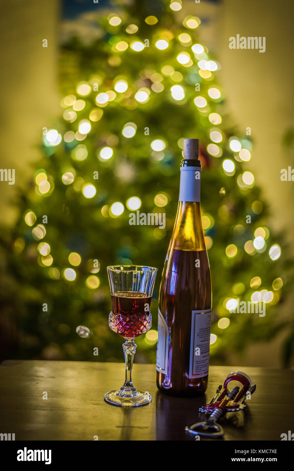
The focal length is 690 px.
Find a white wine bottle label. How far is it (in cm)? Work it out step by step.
Location: (199, 343)
Opposite edges: (197, 377), (202, 309)
Size in pixels = √((202 - 197)² + (377 - 309)²) = 68 px
Physical size ≈ 8.9 cm
Distance from the camera = focal length × physical size / size in pixels = 690 × 8.9 / 68 = 90.3 cm
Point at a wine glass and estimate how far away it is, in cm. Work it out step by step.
Location: (129, 322)
Opposite edges: (126, 405), (132, 265)
Size in pixels = √((132 - 126)² + (405 - 265)²) = 140 px
Physical size ≈ 18.3 cm
Distance from the camera = focal length × physical size / size in pixels = 690 × 18.3 / 140 = 90.2 cm
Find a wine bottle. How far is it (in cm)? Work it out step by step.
Location: (184, 291)
Opposite edges: (181, 395), (192, 139)
Size in pixels = √((192 - 181)² + (395 - 139)²) = 256 px
Physical size ≈ 33.9 cm
Distance from the camera = focal length × physical size / size in pixels = 690 × 33.9 / 256 = 91.4 cm
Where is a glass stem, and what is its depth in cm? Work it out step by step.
Location: (129, 368)
Opposite edges: (128, 396), (129, 339)
Size in pixels = √((129 - 128)² + (396 - 339)²) = 57 px
Physical size ≈ 7.5 cm
Distance from the camera = focal length × physical size / size in pixels = 690 × 7.5 / 57 = 90.8 cm
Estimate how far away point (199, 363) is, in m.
0.90
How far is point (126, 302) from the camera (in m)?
0.90
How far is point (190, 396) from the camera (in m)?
0.91
